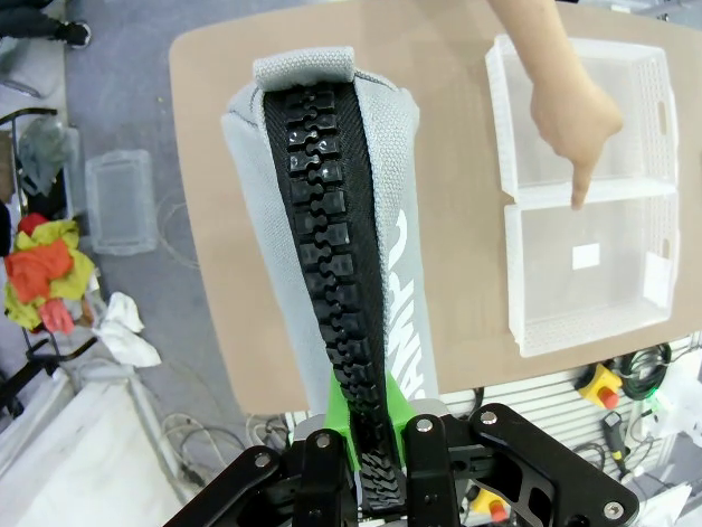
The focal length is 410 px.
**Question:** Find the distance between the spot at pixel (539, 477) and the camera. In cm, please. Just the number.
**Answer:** 8.3

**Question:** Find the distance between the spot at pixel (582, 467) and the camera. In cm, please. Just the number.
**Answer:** 8.0

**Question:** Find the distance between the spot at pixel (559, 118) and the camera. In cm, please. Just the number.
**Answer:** 32.2

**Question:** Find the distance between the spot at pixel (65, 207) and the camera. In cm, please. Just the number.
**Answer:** 118.8

